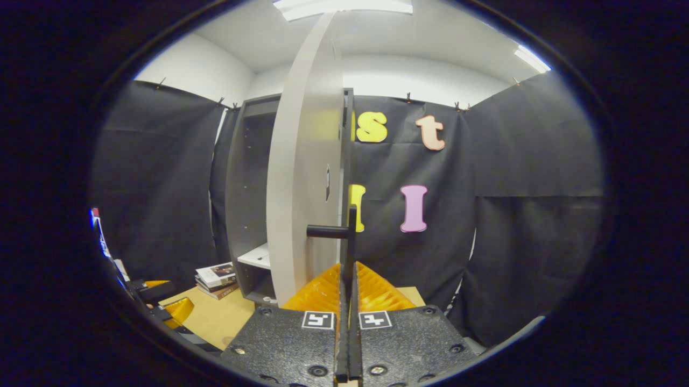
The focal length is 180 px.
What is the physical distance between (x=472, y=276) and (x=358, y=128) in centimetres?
127.8

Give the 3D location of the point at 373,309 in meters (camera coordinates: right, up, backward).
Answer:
(0.014, -0.065, -0.070)

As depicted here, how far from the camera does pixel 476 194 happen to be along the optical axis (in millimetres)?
834

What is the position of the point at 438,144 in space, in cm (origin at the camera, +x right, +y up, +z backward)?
(55.1, 35.4, -87.9)

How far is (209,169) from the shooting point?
87.2cm

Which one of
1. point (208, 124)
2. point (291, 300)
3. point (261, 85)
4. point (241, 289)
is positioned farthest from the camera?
point (261, 85)

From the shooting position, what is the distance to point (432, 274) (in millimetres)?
895

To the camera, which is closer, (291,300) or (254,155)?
(291,300)

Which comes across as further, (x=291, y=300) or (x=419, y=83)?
(x=419, y=83)

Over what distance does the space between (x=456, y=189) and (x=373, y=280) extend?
0.998m

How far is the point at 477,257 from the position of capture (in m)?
0.773

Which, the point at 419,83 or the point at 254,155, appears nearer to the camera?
the point at 254,155

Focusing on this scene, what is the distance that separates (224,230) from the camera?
0.942 meters

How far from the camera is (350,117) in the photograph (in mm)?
406

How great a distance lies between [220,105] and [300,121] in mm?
1435

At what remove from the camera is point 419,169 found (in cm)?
90.5

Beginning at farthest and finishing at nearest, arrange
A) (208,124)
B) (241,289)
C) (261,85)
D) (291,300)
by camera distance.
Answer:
(261,85), (208,124), (241,289), (291,300)

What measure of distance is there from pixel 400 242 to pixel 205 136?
4.919ft

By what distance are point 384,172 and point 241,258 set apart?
0.821 metres

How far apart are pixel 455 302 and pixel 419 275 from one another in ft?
1.829

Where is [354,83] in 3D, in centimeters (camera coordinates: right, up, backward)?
(6.3, 94.1, -100.3)

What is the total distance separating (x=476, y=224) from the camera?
0.835 m

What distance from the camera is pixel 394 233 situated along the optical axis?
91.0 cm
